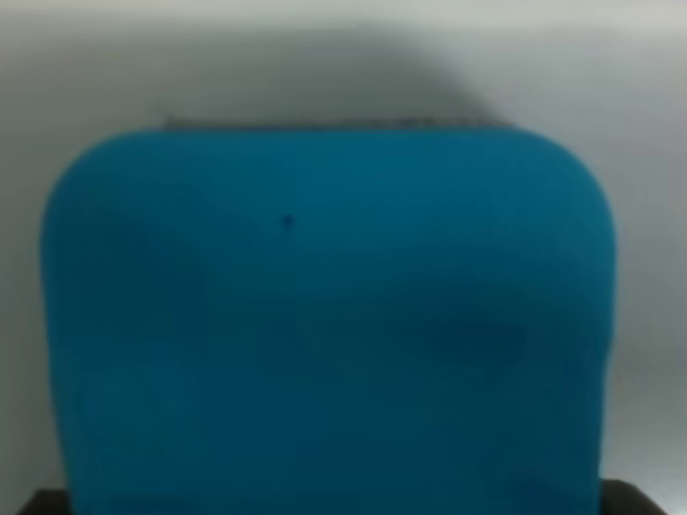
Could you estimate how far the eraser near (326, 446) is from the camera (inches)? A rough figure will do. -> 5
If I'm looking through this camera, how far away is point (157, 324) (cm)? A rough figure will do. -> 11
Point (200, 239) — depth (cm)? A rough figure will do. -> 11
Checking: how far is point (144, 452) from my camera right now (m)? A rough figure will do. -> 0.12
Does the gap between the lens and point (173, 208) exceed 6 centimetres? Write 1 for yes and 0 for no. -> 1
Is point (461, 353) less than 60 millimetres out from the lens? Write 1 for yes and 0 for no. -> 0
